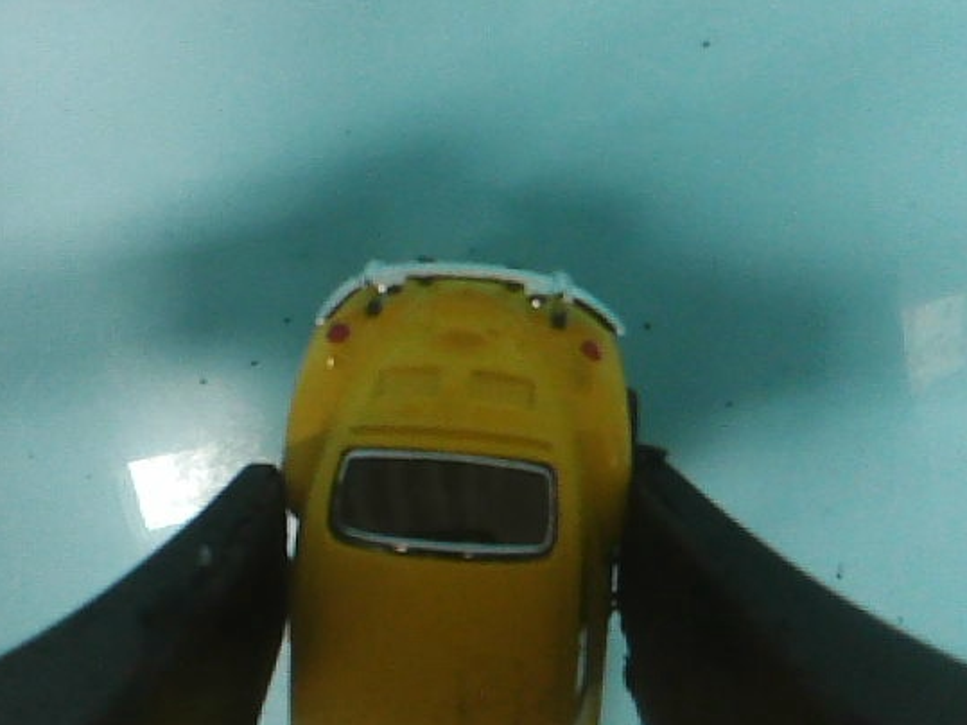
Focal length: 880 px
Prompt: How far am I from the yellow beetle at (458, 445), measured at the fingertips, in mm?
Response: About 23 mm straight-line.

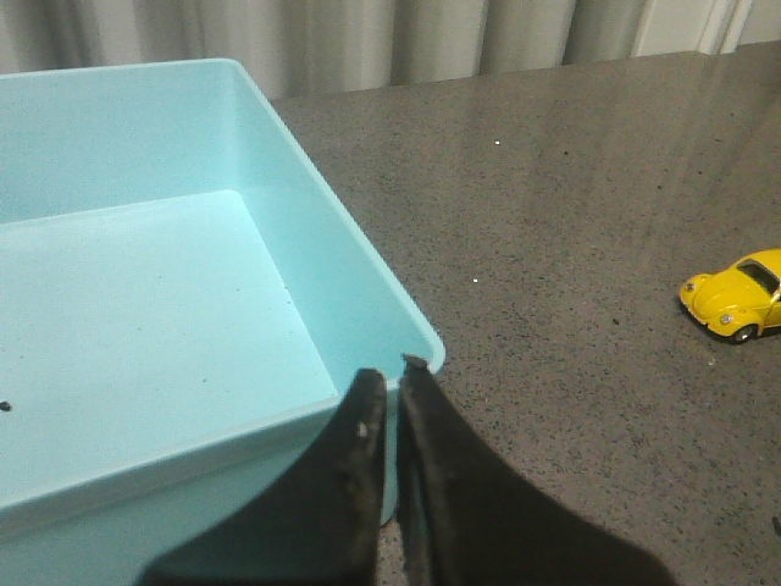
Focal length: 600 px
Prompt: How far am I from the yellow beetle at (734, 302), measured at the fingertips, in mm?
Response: About 331 mm straight-line.

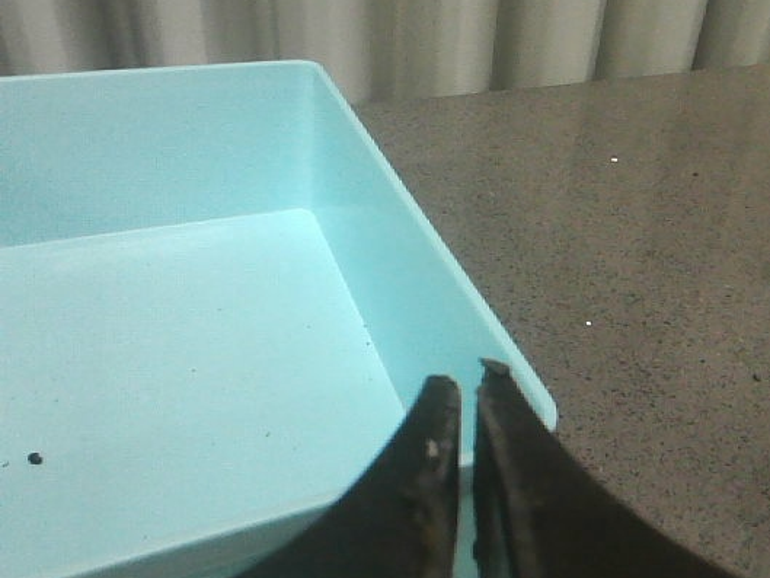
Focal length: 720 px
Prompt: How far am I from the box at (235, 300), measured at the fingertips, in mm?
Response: About 296 mm straight-line.

